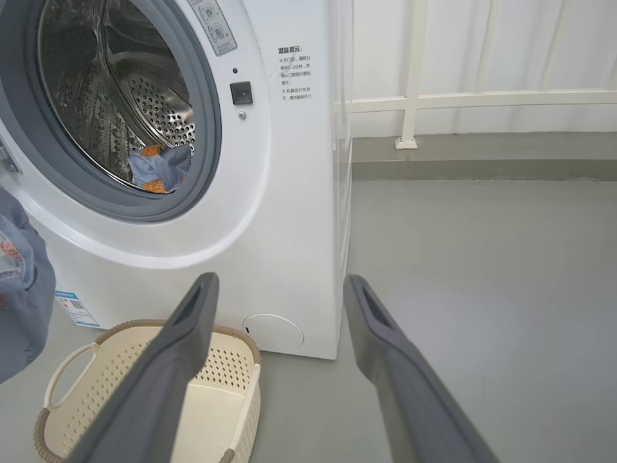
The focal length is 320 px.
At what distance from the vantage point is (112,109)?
59.5 cm

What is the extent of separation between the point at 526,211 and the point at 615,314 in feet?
1.153

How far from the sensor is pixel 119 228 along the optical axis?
1.469 ft

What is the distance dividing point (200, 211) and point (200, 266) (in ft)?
0.281

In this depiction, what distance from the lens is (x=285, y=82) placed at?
0.952 ft

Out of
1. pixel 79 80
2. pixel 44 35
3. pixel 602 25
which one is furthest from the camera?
pixel 602 25

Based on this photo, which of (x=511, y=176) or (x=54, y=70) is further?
(x=511, y=176)

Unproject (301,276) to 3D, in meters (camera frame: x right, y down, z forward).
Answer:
(-0.009, 0.060, 0.423)

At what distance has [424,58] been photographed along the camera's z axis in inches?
37.63

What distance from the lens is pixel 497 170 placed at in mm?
1017

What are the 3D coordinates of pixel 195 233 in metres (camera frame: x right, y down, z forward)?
(-0.158, 0.004, 0.430)

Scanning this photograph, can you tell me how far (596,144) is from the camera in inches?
40.24

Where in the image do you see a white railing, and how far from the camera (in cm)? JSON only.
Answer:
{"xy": [502, 99], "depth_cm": 98.2}

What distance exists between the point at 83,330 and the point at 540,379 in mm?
837

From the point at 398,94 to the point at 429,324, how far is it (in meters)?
0.715

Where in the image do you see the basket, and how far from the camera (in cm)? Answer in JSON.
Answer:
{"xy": [241, 339], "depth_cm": 44.0}

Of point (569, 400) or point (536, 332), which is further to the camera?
point (536, 332)

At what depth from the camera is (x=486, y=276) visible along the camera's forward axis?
0.694 metres

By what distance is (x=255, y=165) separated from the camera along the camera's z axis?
356mm
